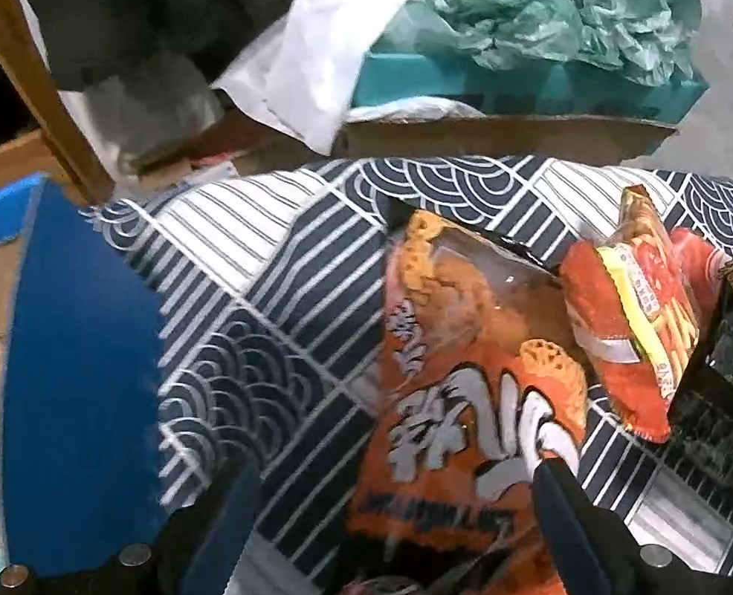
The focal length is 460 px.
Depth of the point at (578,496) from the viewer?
Seen from the camera, the point at (578,496) lies at a depth of 0.084 meters.
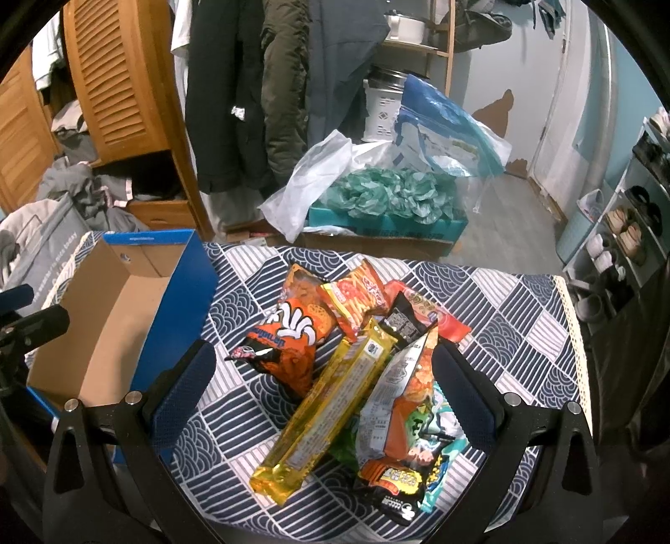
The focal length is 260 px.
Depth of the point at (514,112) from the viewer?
Seen from the camera, the point at (514,112) lies at a depth of 1.014 meters.
